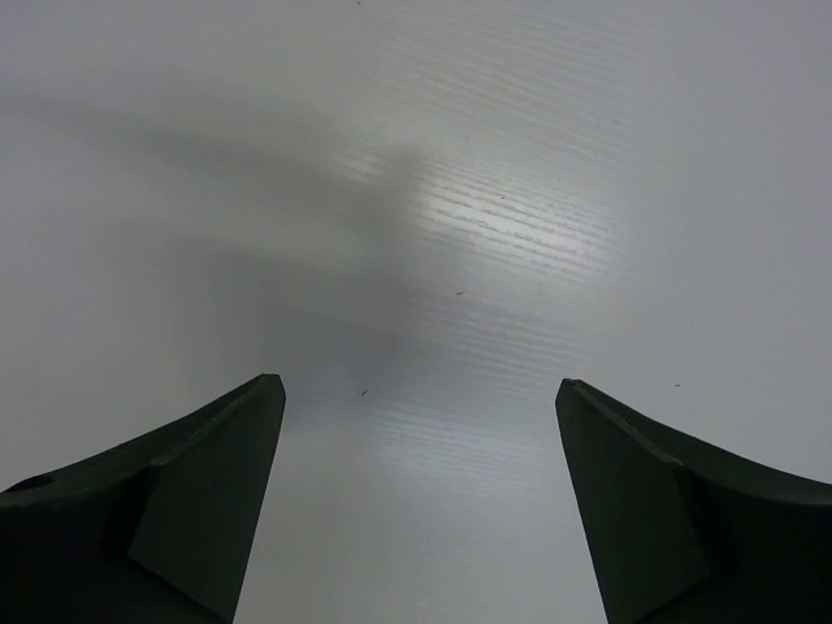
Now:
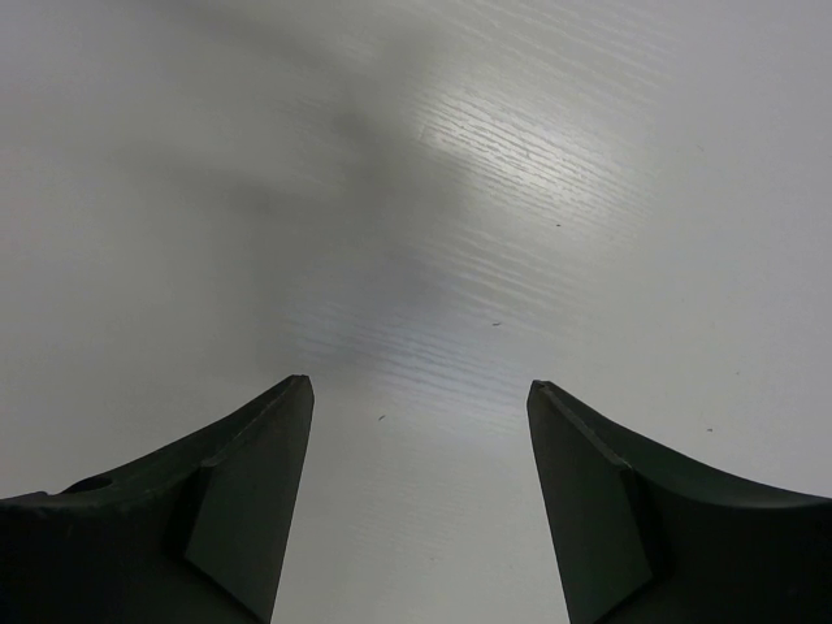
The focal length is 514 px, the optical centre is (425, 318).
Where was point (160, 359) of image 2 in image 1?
[160, 348]
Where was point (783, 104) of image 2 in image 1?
[677, 78]
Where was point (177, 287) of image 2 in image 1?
[174, 279]
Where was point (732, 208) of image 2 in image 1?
[653, 170]
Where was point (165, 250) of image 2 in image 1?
[163, 246]
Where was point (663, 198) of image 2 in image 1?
[590, 166]
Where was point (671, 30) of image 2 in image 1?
[570, 27]
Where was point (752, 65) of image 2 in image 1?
[643, 49]
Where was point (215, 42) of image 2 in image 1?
[200, 69]
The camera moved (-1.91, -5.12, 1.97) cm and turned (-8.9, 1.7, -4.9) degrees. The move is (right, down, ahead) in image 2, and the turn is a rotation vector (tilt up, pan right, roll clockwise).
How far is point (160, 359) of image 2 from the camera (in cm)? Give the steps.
Match in image 1: (160, 348)
Lens distortion: small
Corrected for the turn = (160, 348) rotated by (8.9, -1.7, 4.9) degrees = (140, 244)
Shift in y = 244 - 359 = -115 px
Pixels from centre = 244 - 318 = -74 px
Depth = (focal length · move down - pixels from centre · move ahead) / shift = (514 · (-5.12) - (-74) · 1.97) / (-115) = (-2631.68 - (-145.78)) / (-115) = -2485.9 / (-115) = 21.6 cm
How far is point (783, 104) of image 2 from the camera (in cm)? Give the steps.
Match in image 1: (677, 78)
Lens distortion: small
Corrected for the turn = (677, 78) rotated by (8.9, -1.7, 4.9) degrees = (704, 2)
Shift in y = 2 - 104 = -102 px
Pixels from centre = 2 - 318 = -316 px
Depth = (focal length · move down - pixels from centre · move ahead) / shift = (514 · (-5.12) - (-316) · 1.97) / (-102) = (-2631.68 - (-622.52)) / (-102) = -2009.16 / (-102) = 19.7 cm
